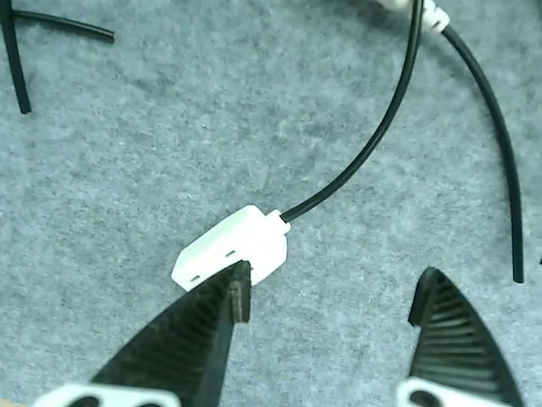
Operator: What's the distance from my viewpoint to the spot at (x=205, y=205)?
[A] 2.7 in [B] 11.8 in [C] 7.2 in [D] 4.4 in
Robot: C
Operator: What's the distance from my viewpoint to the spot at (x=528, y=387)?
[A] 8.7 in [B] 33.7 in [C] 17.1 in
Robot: A
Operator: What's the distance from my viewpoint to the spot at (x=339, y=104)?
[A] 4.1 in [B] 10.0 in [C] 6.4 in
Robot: C
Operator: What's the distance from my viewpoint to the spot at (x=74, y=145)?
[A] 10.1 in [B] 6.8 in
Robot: B
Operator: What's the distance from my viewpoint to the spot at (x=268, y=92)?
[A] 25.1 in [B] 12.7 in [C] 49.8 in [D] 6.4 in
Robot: D
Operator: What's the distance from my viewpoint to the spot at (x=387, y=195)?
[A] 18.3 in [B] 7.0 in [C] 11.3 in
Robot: B
